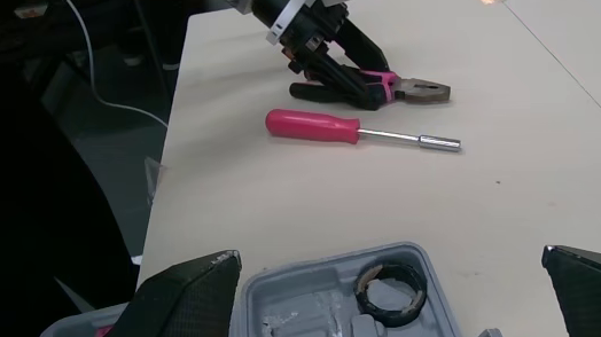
### If the robot turned its wrist camera as little as possible so that the black tape roll ended up dead centre, would it turn left or right?
A) right B) left
A

### If this photo were printed on thin paper, held up to a light and viewed from the back, on which side would the black tape roll be: right or left?
A) left B) right
A

